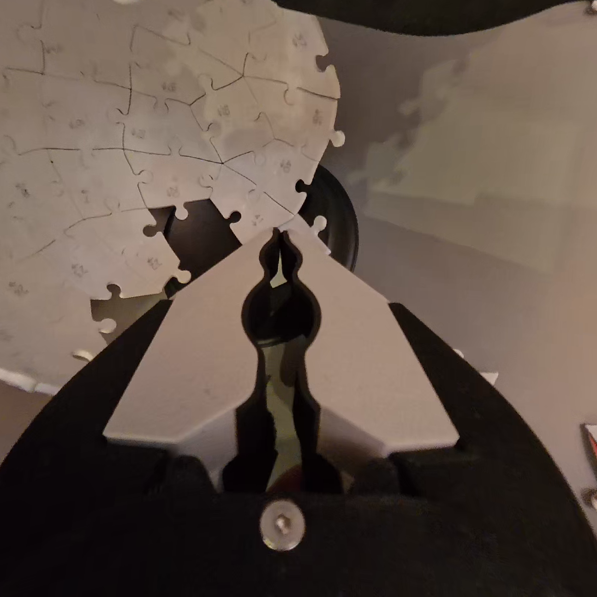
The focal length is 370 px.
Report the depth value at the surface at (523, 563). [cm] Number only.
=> 5.1
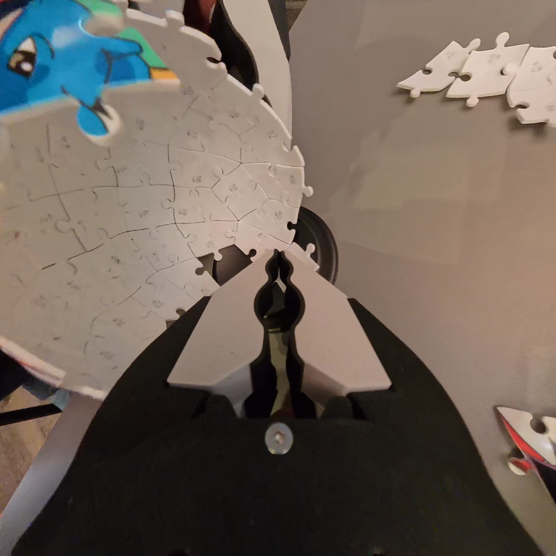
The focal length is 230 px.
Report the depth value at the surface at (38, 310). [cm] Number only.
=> 7.7
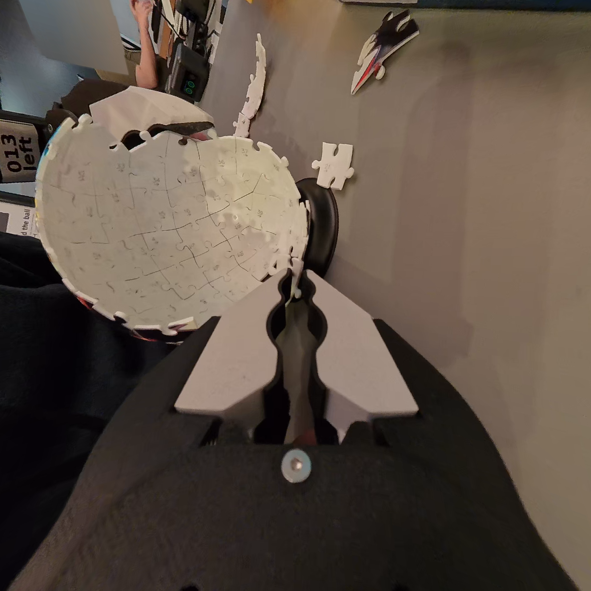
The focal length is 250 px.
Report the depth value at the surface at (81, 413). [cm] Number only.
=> 20.1
